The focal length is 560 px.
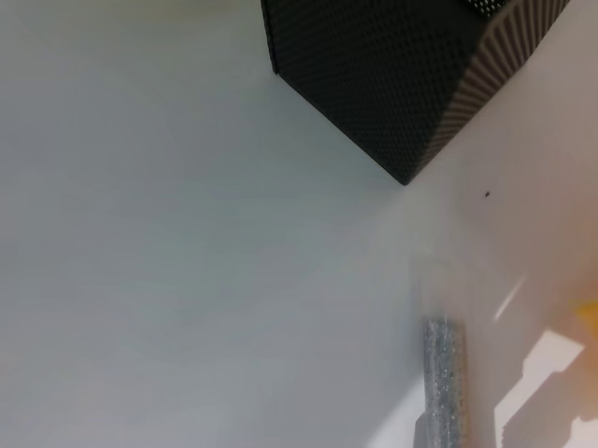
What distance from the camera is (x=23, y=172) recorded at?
21.8cm

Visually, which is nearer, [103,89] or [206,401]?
[206,401]

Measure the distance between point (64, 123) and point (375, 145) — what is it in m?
0.121

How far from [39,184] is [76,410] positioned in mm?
85

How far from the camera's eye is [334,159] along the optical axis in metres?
0.215

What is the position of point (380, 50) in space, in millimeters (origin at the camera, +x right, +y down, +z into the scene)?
(19, -45, 146)

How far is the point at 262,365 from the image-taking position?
0.198 meters

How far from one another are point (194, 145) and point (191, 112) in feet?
0.045

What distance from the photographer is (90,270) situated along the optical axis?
0.208 m

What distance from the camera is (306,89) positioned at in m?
0.210

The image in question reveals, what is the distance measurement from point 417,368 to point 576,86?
123 millimetres

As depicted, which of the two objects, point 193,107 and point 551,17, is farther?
point 193,107

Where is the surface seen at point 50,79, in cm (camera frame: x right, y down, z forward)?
(-10.1, -5.8, 22.6)

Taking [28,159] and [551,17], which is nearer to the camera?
[551,17]

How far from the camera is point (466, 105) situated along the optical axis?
0.171 m

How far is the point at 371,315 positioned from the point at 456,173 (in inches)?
2.45

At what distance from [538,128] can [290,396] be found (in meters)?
0.135

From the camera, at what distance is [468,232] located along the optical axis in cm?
20.6

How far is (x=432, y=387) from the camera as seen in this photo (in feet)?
0.634

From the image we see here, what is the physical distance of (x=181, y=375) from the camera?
0.649ft

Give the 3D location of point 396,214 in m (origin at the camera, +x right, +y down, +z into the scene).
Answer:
(0.034, -0.004, 0.209)
